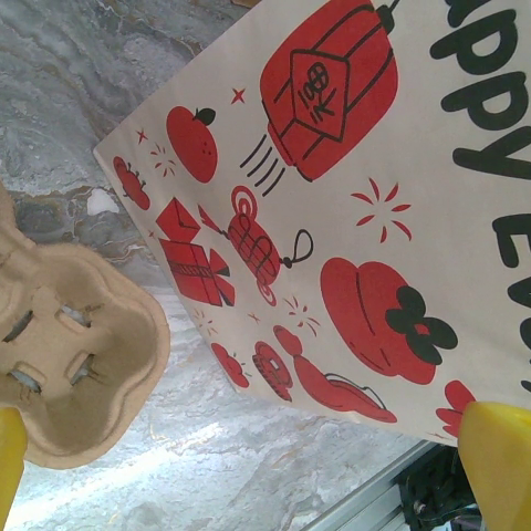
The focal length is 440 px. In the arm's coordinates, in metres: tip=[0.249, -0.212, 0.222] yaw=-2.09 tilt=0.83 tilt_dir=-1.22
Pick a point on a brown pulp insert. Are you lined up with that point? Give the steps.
Brown pulp insert: pixel (30, 326)
Where the gripper would land, going straight down: (45, 367)
Offset right in the picture ≈ -0.010 m
Offset up in the picture ≈ 0.023 m
Picture right, in the arm's axes = (cos(yaw), sin(yaw)) = (cos(-2.09), sin(-2.09)) = (-0.496, -0.868)
Picture up, in the arm's axes = (-sin(yaw), cos(yaw)) = (0.868, -0.496)
Move = offset right × picture right + offset up × picture up = -0.010 × (-0.496, -0.868) + 0.023 × (0.868, -0.496) = (0.025, -0.003) m
Target = tip + move = (0.249, -0.212) + (0.025, -0.003) = (0.274, -0.215) m
Distance to move = √(0.025² + (-0.003)²) = 0.025 m
Lined up (within 0.02 m)? 0.025 ≥ 0.02, so no
